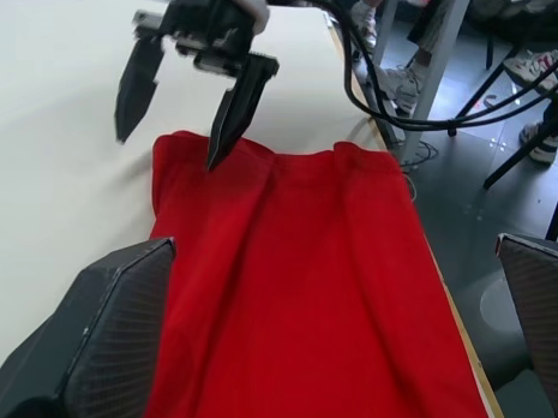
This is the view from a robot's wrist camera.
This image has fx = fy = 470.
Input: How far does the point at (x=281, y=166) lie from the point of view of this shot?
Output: 34.1 cm.
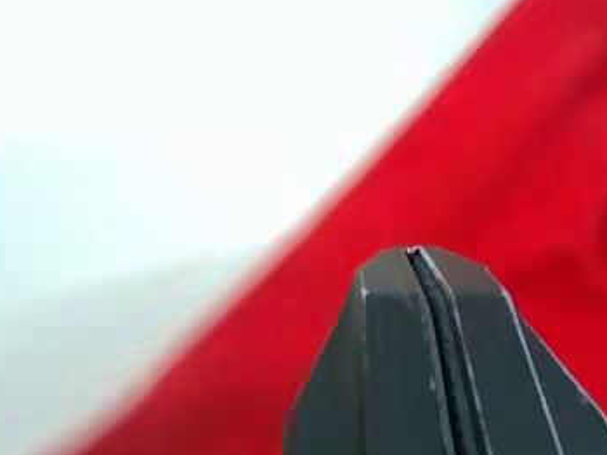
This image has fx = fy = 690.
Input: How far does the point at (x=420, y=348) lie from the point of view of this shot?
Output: 6.6 cm.
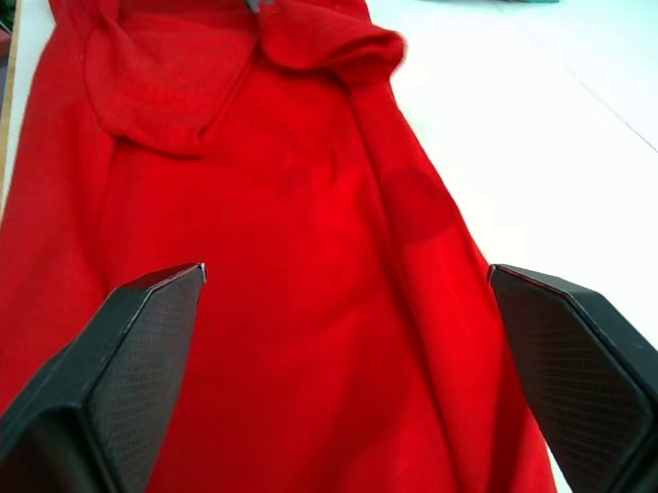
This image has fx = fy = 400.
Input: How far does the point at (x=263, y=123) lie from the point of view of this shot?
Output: 22.5 cm.
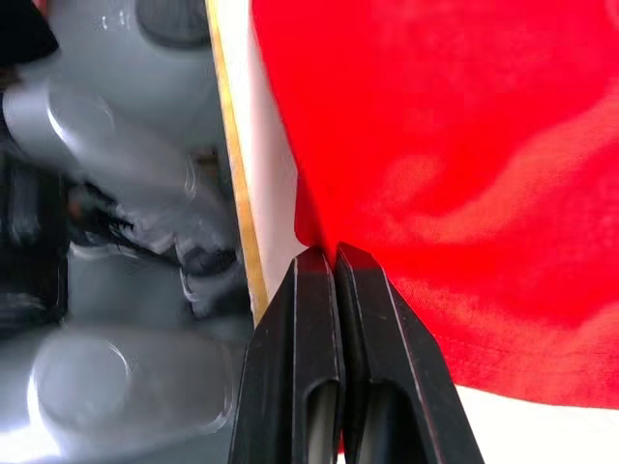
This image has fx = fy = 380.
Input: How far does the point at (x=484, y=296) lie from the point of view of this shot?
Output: 11.6 cm.
